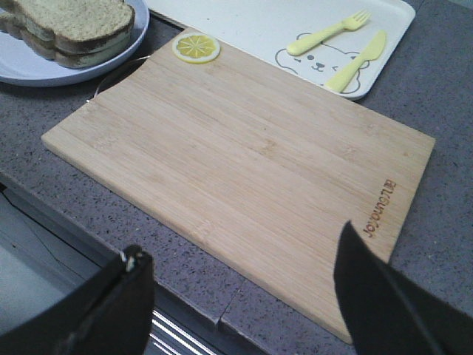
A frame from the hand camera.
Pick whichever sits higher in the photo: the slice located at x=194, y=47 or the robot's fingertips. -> In the photo, the slice located at x=194, y=47 appears higher than the robot's fingertips.
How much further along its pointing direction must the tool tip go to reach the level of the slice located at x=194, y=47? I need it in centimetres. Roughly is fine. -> It's 37 centimetres.
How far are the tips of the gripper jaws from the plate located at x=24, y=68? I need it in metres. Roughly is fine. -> approx 0.43 metres
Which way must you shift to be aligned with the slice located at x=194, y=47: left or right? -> I'm going with left.
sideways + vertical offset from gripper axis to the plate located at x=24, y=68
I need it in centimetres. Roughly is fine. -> It's 25 centimetres left and 3 centimetres up.
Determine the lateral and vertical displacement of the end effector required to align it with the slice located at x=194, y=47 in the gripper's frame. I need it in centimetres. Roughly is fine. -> The gripper should go 5 centimetres left and 5 centimetres up.
